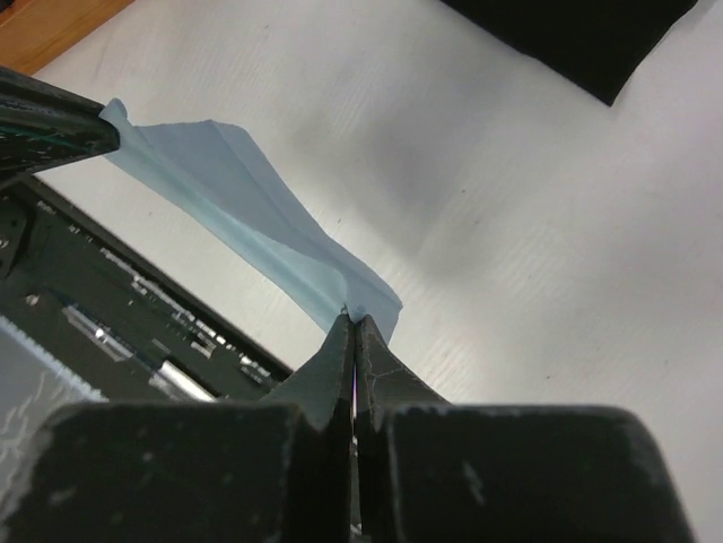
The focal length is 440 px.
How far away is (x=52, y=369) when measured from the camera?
1.257ft

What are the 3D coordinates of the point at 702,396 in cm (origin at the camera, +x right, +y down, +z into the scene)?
(20.1, 7.3, 25.8)

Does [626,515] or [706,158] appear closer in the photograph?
[626,515]

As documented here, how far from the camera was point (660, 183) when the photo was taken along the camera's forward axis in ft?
0.801

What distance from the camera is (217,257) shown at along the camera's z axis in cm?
32.5

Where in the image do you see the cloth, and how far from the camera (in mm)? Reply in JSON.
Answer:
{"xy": [254, 208], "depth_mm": 167}

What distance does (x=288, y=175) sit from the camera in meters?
0.299

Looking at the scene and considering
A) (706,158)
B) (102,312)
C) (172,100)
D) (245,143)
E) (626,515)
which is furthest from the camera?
(102,312)

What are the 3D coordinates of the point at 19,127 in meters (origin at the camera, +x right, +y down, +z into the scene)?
(-0.099, -0.042, 0.126)

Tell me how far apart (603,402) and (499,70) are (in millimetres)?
211

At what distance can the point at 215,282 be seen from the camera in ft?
1.081

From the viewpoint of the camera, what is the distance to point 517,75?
0.253 meters

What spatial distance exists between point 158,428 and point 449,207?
258 millimetres

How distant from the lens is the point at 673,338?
25.6 centimetres

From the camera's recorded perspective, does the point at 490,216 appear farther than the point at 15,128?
Yes

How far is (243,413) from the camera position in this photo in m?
0.034

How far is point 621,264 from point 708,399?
0.313ft
